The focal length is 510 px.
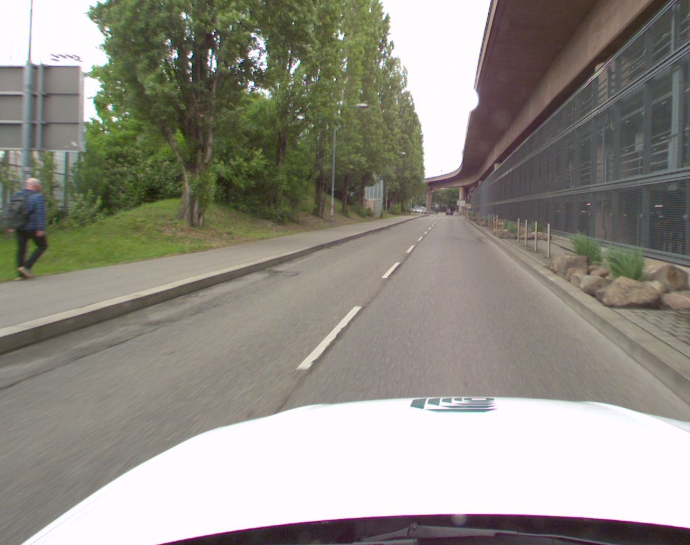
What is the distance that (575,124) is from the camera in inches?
731

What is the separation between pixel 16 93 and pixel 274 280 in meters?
6.78

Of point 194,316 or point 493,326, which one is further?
point 194,316

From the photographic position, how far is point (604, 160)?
14.8m

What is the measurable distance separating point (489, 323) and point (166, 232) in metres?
15.7

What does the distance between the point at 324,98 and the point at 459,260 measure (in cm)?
1792

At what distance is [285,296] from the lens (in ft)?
31.1

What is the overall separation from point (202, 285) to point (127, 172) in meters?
18.7

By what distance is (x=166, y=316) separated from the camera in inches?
322

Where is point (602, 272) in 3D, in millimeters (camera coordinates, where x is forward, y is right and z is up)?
(8513, 4592, -45)

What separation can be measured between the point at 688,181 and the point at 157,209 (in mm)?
19514

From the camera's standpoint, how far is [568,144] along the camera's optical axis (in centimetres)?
1978

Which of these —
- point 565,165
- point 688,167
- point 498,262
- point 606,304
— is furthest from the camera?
point 565,165

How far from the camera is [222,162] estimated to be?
26.6m

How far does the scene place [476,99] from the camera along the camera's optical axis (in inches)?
1561

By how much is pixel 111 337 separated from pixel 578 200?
16.6 m

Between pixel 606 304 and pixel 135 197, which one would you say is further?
pixel 135 197

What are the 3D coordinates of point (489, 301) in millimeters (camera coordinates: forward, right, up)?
(8088, 2355, -474)

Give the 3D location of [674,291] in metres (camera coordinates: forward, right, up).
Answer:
(6.46, 4.57, -0.31)

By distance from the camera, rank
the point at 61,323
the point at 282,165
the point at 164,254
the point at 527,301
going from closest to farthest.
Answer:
the point at 61,323, the point at 527,301, the point at 164,254, the point at 282,165

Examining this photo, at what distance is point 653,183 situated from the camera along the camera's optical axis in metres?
11.1

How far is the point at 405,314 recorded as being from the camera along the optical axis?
7.49m

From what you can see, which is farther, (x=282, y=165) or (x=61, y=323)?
(x=282, y=165)
